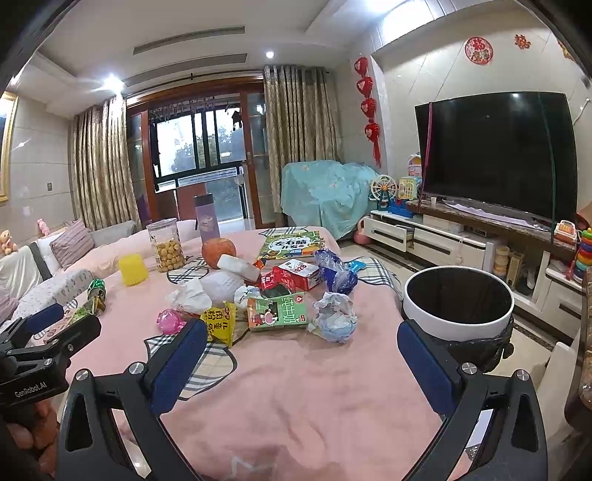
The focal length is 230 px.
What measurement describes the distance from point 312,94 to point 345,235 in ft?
6.365

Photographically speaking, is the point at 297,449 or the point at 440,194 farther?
the point at 440,194

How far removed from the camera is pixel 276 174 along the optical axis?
2.630m

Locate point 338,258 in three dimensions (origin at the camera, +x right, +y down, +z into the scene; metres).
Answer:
(0.069, 0.008, 0.416)

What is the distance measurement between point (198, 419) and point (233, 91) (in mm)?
3374

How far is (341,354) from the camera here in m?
0.264

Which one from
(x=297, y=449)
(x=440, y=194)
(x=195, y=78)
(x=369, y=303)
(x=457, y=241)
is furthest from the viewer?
(x=195, y=78)

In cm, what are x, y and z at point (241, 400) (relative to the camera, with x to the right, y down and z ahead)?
(-6.5, 16.0, 20.6)

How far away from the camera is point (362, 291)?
404mm

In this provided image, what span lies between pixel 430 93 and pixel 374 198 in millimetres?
1125

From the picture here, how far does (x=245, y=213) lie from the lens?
4.091 m

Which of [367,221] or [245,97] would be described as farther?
[245,97]

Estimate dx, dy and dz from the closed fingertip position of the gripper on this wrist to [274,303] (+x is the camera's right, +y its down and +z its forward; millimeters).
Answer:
(-39, 35, 194)

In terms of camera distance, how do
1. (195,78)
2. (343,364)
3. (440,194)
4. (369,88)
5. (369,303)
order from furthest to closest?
(195,78) > (369,88) > (440,194) > (369,303) > (343,364)

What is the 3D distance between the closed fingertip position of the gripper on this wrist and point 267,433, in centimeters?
14.4

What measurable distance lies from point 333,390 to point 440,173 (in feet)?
5.344

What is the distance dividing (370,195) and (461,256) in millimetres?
1071

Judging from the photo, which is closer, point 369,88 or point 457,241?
point 457,241

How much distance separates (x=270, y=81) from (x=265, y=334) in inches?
115.90

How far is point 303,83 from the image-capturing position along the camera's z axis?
2.345 metres

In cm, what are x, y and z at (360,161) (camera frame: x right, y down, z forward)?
(70.7, -109.4, 246.6)

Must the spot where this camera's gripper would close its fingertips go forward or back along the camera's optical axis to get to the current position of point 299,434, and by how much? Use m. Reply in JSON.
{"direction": "forward", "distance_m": 0.036}

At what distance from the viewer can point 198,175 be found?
3703mm

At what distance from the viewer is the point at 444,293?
0.393 meters

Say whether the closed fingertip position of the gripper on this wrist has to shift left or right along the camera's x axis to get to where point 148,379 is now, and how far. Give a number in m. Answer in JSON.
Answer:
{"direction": "left", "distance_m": 0.053}

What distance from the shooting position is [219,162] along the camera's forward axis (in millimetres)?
3780

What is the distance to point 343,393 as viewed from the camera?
20.8 cm
